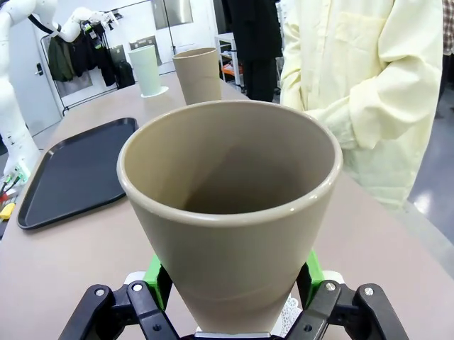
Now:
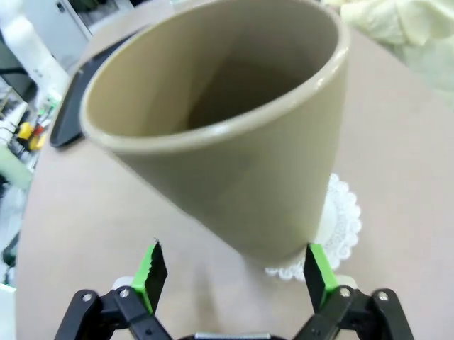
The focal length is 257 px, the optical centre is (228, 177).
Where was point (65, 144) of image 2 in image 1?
[34, 228]
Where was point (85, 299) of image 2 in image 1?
on the gripper
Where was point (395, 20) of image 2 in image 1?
[348, 127]
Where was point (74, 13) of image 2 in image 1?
[51, 80]
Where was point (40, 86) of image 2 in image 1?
[10, 153]
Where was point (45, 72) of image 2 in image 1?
[17, 141]
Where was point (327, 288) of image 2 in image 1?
on the gripper
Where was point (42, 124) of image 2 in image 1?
[7, 192]
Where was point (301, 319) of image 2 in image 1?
out of view
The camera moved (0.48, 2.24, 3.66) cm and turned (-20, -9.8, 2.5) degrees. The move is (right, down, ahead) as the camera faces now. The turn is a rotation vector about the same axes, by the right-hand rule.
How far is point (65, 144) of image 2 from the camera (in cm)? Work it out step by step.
Match in image 1: (34, 228)
Lens distortion: too large to triangulate
Estimated depth ≈ 36.4 cm
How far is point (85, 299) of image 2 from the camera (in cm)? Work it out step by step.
Match in image 1: it moves with the camera, so can't triangulate
Estimated depth ≈ 8.2 cm
